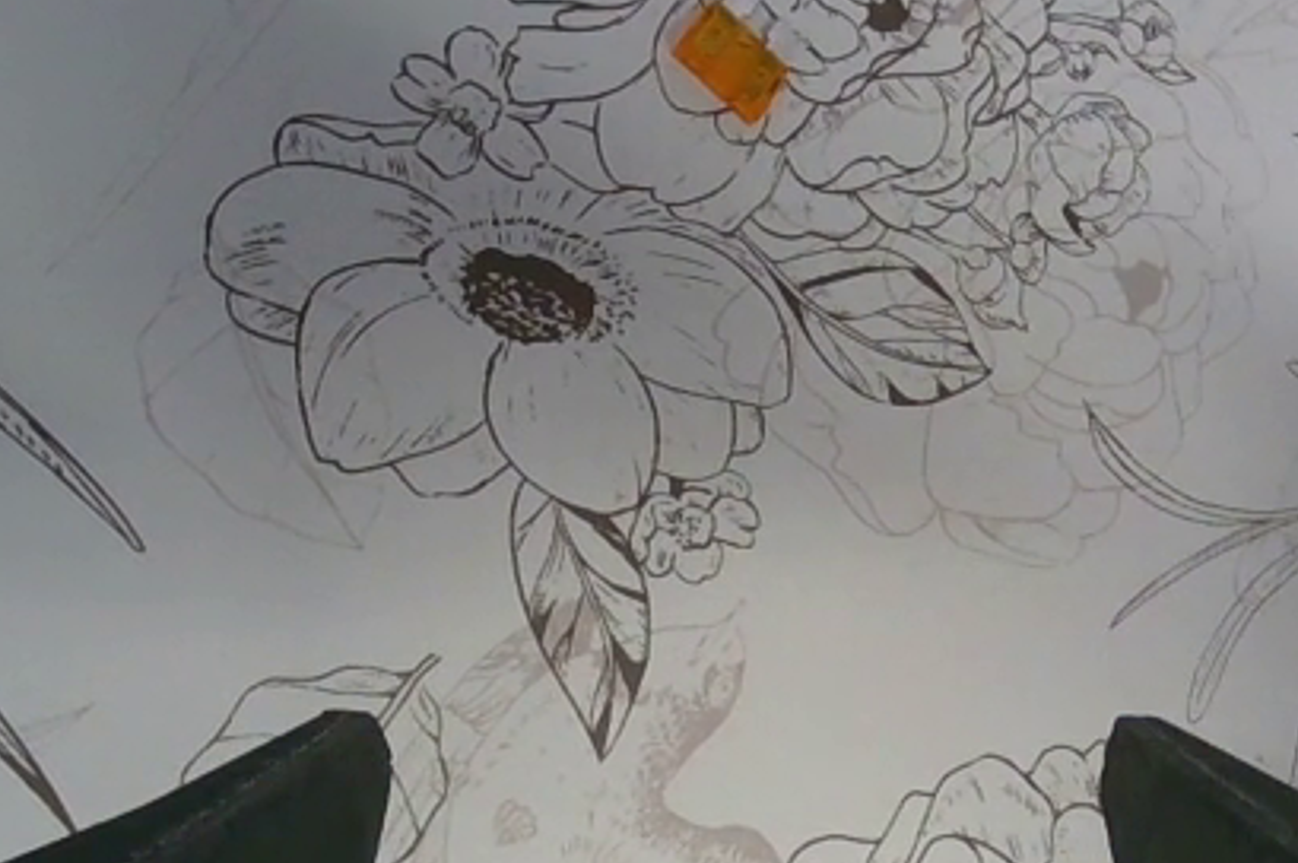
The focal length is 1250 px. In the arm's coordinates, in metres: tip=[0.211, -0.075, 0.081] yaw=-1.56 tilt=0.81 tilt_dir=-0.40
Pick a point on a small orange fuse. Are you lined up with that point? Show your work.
Small orange fuse: at (728, 58)
Spot straight below the gripper: (547, 628)
Gap right in the picture ≈ 0.034 m
Gap up in the picture ≈ 0.100 m
Picture right, in the arm's axes = (cos(yaw), sin(yaw)) = (cos(-1.56), sin(-1.56)) = (0.011, -1.000)
Picture up, in the arm's axes = (-sin(yaw), cos(yaw)) = (1.000, 0.011)
Move = gap right * picture right + gap up * picture up = 0.034 * (0.011, -1.000) + 0.100 * (1.000, 0.011) = (0.100, -0.033) m
Goal = tip + move = (0.211, -0.075) + (0.100, -0.033) = (0.311, -0.108) m
Length of the move = sqrt(0.100^2 + (-0.033)^2) = 0.105 m
Lined up (within 0.02 m)? 0.105 >= 0.02, so no
